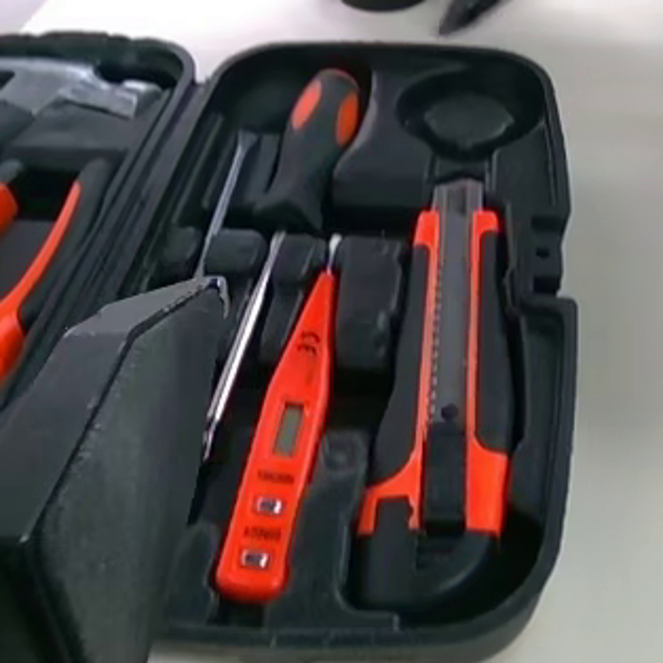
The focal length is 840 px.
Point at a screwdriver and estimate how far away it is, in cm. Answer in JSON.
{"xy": [254, 562], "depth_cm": 19.9}
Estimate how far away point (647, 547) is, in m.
0.223
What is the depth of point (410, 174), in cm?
30.2
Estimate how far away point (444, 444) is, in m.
0.225
